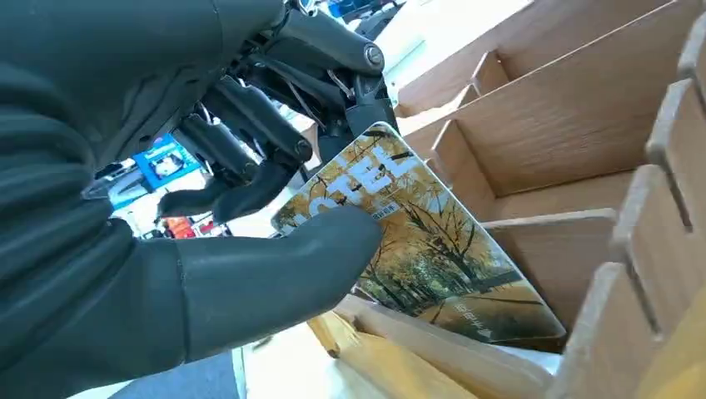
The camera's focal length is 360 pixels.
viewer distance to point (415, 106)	237 mm.
